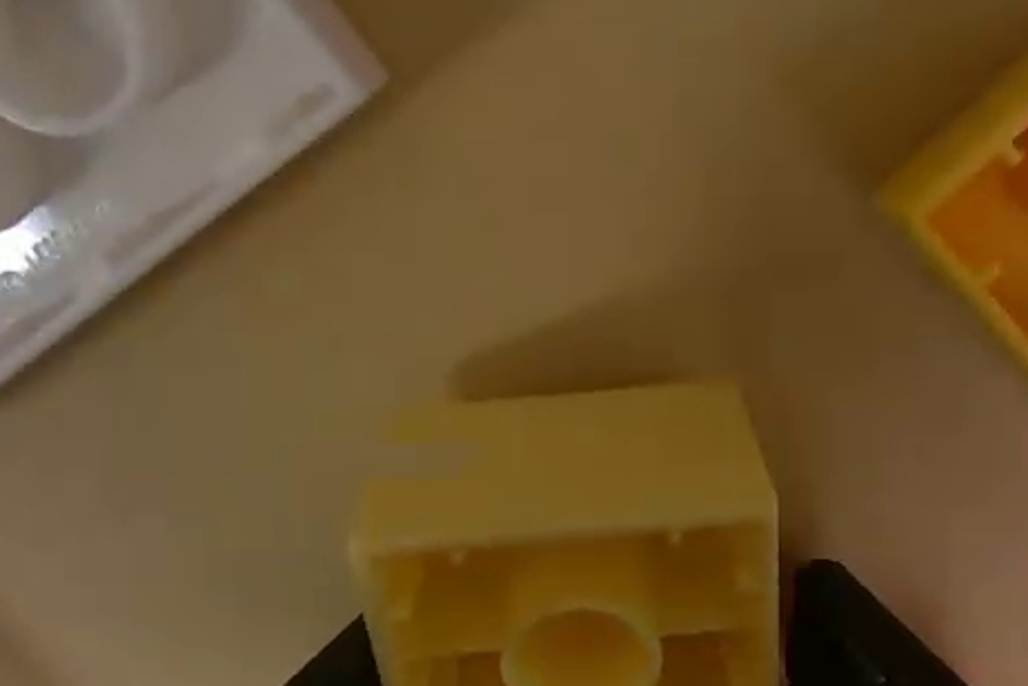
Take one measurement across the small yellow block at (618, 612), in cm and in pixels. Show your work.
Physical size: about 3.3 cm
Edge pixels: (365, 620), (777, 607)
Size in pixels = sqrt((777 - 365)^2 + (620 - 607)^2) = 412 px
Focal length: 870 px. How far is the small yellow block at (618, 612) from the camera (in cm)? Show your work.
Distance from the camera = focal length * physical size / size in pixels = 870 * 3.3 / 412 = 7.0 cm
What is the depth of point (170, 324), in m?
0.084
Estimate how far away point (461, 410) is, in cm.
8.4
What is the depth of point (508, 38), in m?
0.075
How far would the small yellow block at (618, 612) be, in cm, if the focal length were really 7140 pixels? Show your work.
Distance from the camera = focal length * physical size / size in pixels = 7140 * 3.3 / 412 = 57.2 cm
